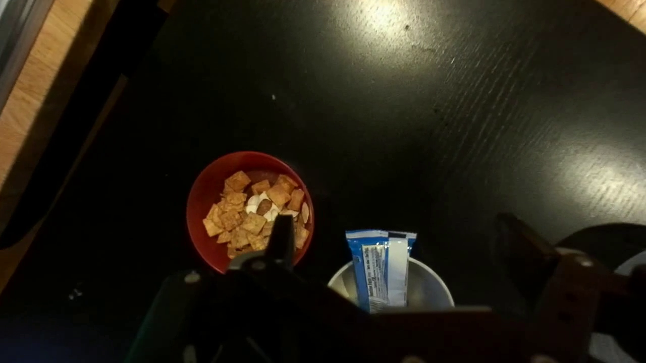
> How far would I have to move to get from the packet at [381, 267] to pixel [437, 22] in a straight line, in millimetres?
The distance is about 230 mm.
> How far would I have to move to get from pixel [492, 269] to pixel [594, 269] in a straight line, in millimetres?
The distance is about 267 mm.
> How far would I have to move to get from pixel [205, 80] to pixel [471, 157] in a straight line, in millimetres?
The distance is about 272 mm.
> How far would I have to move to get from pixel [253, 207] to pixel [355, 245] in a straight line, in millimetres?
The distance is about 119 mm.
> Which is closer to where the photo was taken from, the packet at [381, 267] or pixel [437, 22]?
The packet at [381, 267] is closer to the camera.
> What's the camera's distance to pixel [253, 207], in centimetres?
Somewhere near 34.6 cm.
